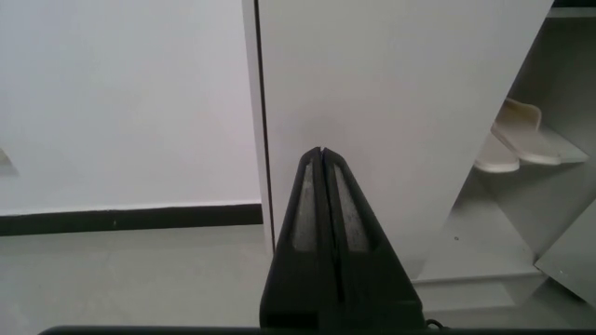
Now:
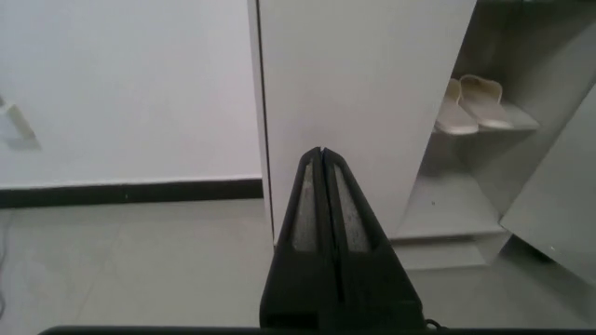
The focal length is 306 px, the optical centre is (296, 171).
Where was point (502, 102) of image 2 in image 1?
[541, 129]
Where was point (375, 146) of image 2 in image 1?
[399, 191]
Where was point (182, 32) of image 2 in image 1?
[172, 47]
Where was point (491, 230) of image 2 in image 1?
[524, 272]
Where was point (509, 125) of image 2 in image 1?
[556, 160]
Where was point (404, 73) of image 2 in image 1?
[440, 109]
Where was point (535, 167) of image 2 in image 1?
[585, 208]
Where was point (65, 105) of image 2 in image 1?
[42, 127]
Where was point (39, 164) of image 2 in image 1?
[17, 189]
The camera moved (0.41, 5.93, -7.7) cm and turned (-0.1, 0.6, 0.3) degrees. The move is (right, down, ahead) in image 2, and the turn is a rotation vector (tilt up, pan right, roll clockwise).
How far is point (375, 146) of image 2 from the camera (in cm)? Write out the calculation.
Same point in image 1: (399, 191)
Lens distortion: small
Without the rotation = (399, 191) rotated by (0.1, -0.6, -0.3) degrees = (396, 190)
Disparity in y = 190 - 146 = 44 px
Pixels from centre = 190 - 171 = 19 px
Depth = (focal length × move down - pixels from centre × move ahead) / disparity = (306 × 5.93 - 19 × (-7.7)) / 44 = (1814.58 - (-146.3)) / 44 = 1960.88 / 44 = 44.6 cm
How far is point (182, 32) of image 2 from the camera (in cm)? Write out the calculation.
Same point in image 1: (172, 47)
Lens distortion: small
Without the rotation = (172, 47) rotated by (0.1, -0.6, -0.3) degrees = (168, 47)
Disparity in y = 47 - 32 = 15 px
Pixels from centre = 47 - 171 = -124 px
Depth = (focal length × move down - pixels from centre × move ahead) / disparity = (306 × 5.93 - (-124) × (-7.7)) / 15 = (1814.58 - 954.8) / 15 = 859.78 / 15 = 57.3 cm
